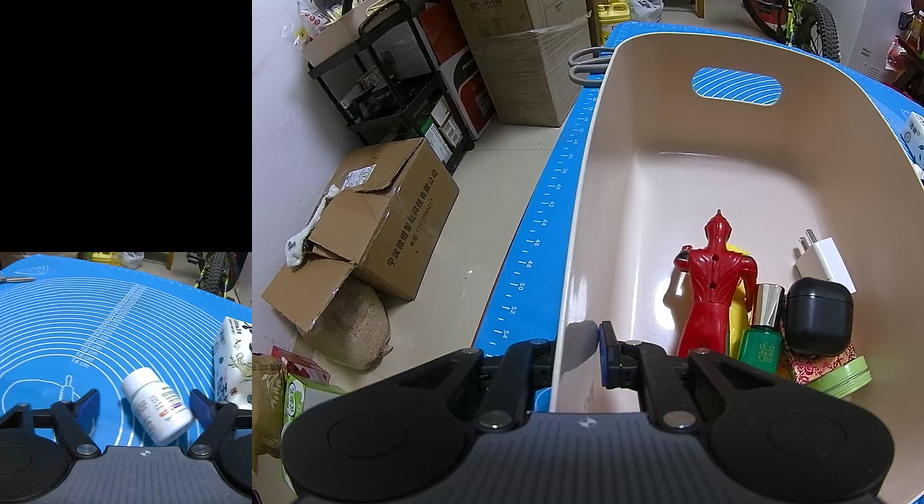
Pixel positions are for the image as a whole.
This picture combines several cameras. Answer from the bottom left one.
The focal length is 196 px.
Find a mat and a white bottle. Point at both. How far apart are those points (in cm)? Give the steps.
Mat: pixel (55, 327), depth ≈ 22.9 cm
White bottle: pixel (159, 404), depth ≈ 13.1 cm
Difference in the image plane ≈ 14.2 cm
Depth difference = 22.9 - 13.1 = 9.8 cm
Straight-line distance = √(difference in the image plane² + depth difference²) = √(14.2² + 9.8²) = 17.3 cm
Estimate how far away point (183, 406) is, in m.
0.133
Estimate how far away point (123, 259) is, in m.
1.449
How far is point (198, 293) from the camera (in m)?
0.362
